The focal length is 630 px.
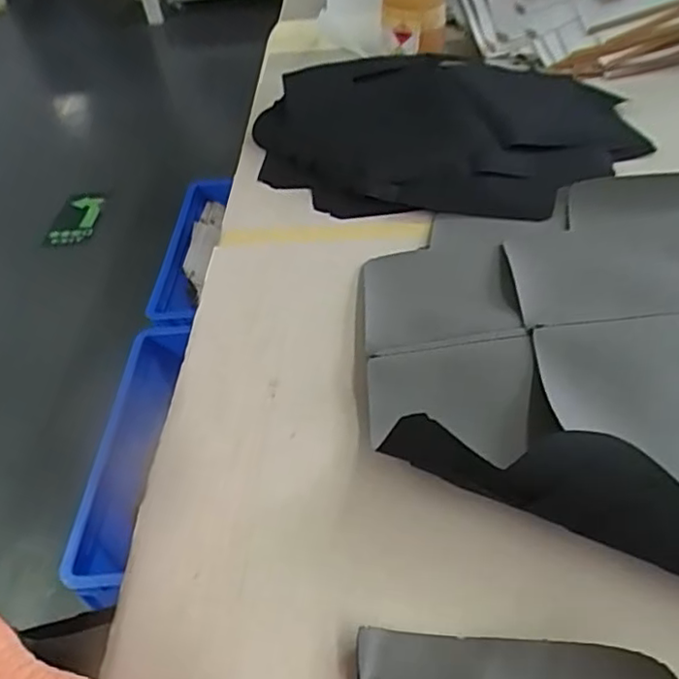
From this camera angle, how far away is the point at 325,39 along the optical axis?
0.716 metres

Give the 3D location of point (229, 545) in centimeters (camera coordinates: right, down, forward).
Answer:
(-5.0, 9.3, 28.4)

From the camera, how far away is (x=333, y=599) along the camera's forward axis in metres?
0.262

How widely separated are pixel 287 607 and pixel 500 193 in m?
0.321

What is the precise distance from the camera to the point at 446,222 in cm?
44.5

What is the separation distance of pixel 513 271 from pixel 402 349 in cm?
9.5

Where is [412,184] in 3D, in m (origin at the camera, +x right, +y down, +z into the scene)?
(0.054, -0.114, 0.464)

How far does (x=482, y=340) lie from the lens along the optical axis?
34.0 centimetres

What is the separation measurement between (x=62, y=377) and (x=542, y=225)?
6.567 ft

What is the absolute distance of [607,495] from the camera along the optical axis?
0.813 ft

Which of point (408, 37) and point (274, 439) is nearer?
point (274, 439)

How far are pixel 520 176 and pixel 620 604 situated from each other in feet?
1.038

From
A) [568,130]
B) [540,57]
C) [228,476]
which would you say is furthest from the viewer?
[540,57]

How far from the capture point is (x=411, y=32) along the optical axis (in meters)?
0.606

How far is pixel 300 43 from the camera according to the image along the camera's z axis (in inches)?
29.86

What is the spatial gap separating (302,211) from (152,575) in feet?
0.950

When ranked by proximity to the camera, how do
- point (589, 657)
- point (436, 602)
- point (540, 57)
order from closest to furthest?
point (589, 657)
point (436, 602)
point (540, 57)

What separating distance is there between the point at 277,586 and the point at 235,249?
25.0 centimetres

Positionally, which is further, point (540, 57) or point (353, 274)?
point (540, 57)

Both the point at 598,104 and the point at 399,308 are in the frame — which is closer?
the point at 399,308

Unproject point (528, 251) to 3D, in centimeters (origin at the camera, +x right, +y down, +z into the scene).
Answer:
(12.0, -5.6, 40.1)

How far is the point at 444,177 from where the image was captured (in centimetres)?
46.5

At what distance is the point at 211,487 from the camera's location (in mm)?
303
